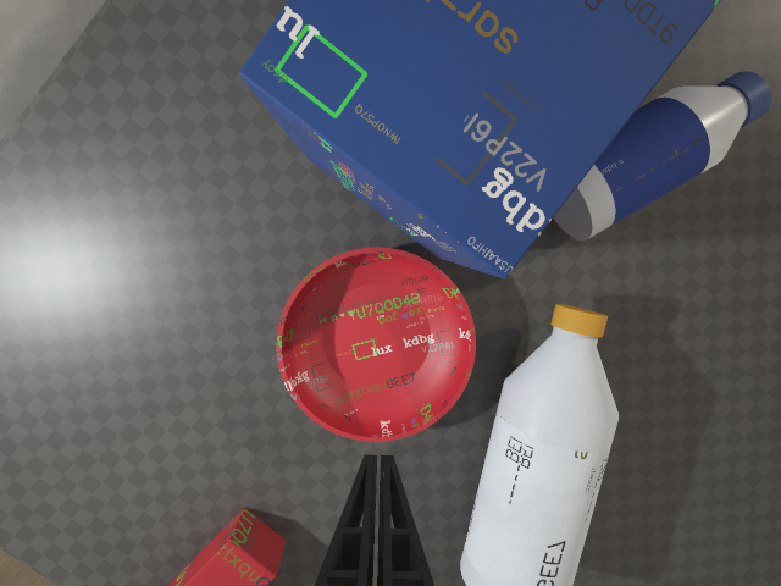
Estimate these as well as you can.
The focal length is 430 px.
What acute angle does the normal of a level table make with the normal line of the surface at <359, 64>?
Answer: 0°.
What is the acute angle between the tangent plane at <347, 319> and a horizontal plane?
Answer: 0°.
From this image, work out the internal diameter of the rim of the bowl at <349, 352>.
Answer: 12 centimetres.
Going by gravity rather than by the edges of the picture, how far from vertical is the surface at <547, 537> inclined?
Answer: 84°.
